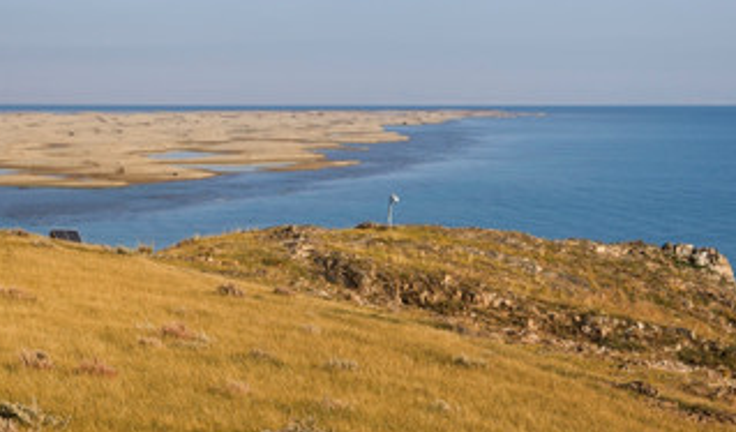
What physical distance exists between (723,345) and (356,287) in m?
14.5

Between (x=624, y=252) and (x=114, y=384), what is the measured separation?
121 ft

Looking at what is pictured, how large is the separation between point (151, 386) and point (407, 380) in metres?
5.70

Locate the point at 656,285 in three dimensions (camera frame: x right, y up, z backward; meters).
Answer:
(14.05, -3.42, -40.64)

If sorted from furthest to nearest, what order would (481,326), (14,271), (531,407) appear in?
1. (481,326)
2. (14,271)
3. (531,407)

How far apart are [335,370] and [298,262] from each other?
20.6 m

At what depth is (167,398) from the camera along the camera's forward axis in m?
12.7

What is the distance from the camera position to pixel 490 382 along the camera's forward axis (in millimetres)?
18299

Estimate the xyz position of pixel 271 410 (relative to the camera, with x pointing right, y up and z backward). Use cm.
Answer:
(-152, -304, -1276)

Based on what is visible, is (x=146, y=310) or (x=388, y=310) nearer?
(x=146, y=310)

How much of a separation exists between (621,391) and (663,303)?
65.7 ft

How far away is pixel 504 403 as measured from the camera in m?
16.2

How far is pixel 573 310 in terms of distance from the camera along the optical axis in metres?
33.4

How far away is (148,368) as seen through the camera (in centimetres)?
1479

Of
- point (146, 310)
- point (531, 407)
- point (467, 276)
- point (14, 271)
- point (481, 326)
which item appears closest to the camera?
point (531, 407)

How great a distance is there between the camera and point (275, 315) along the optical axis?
24.4 meters

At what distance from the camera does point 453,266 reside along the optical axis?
3829 centimetres

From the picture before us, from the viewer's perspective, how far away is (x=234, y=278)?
34406 millimetres

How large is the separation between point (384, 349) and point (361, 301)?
41.6 feet

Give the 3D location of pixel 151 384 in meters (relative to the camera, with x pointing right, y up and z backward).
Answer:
(-3.63, -2.83, -13.58)

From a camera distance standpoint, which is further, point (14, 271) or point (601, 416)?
point (14, 271)

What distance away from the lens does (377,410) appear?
44.9 feet
